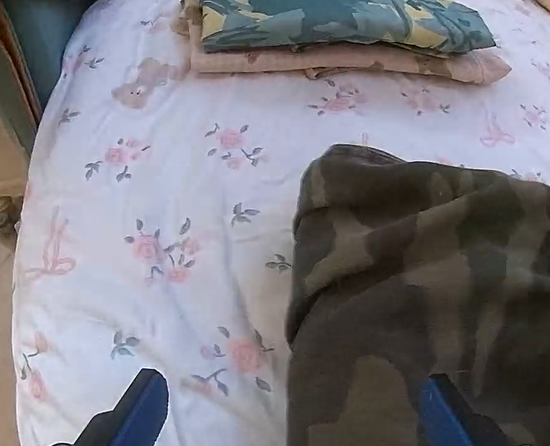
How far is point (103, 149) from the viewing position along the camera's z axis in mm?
280

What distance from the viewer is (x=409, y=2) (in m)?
0.319

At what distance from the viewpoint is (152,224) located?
249 millimetres

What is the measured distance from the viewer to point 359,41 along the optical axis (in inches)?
12.22

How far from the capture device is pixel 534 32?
0.500 meters

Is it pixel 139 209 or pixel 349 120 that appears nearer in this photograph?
pixel 139 209

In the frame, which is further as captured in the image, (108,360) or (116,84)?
(116,84)

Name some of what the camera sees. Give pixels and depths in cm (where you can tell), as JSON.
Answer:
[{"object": "floral bed sheet", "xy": [165, 200], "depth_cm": 26.1}, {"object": "camouflage pants", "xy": [420, 337]}]

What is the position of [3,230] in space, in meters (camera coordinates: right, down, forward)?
(-0.639, -0.008, 0.733)

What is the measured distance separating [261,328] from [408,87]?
0.285 metres

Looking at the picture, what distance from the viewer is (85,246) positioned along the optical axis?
0.236m

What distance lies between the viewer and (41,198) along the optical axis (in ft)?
0.845

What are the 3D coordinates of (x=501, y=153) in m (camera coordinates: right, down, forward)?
(0.220, -0.076, 0.323)

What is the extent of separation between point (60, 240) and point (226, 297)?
0.128 m

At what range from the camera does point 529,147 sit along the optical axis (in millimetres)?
334

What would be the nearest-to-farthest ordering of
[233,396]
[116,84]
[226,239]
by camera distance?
[233,396] → [226,239] → [116,84]

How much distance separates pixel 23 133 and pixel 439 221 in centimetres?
37.1

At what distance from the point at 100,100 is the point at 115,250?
15.2cm
